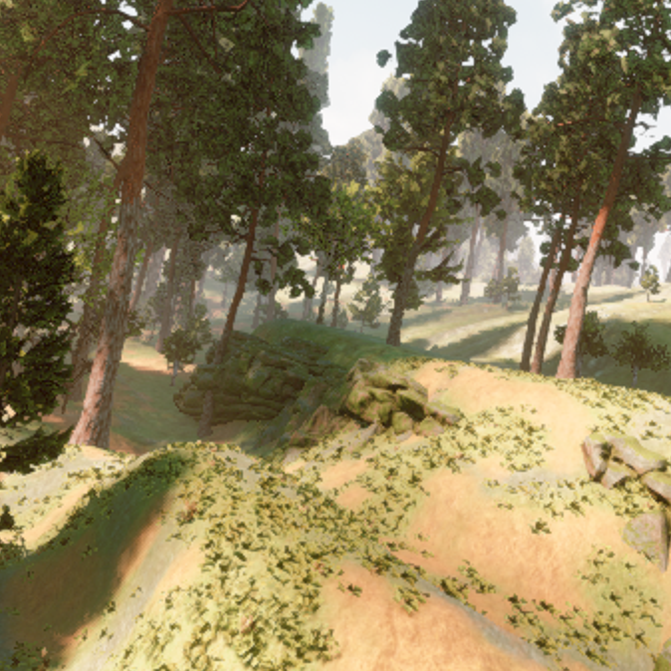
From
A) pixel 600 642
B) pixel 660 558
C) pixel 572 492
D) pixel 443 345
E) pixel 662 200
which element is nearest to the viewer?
pixel 600 642

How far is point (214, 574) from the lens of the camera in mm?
21107

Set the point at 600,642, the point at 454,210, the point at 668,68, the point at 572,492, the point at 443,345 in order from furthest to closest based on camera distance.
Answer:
the point at 443,345 > the point at 454,210 > the point at 668,68 > the point at 572,492 > the point at 600,642

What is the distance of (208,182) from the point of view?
4411cm

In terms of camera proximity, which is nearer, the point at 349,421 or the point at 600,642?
the point at 600,642

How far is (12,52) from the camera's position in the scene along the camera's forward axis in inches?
1408

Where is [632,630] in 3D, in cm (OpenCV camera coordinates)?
(996, 954, 2321)

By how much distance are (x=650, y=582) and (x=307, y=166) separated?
29411 millimetres

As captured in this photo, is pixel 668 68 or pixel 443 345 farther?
pixel 443 345

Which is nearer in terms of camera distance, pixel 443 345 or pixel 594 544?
pixel 594 544

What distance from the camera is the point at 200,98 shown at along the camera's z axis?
50193 mm

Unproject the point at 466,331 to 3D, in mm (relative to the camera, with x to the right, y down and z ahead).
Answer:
(14959, -975, 72922)

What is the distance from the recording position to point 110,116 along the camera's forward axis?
4533 cm

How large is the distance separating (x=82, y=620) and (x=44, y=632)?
1480 mm

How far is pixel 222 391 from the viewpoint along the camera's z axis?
45.3 meters

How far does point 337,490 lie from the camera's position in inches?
1154

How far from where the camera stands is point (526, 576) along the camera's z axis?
970 inches

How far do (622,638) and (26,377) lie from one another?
2208 centimetres

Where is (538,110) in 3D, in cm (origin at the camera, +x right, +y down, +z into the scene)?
(1382, -1535, 4093)

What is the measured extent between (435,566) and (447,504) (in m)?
2.92

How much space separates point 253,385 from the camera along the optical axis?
1664 inches

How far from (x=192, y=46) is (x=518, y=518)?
39.6 metres

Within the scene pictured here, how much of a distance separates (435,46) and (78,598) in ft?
119
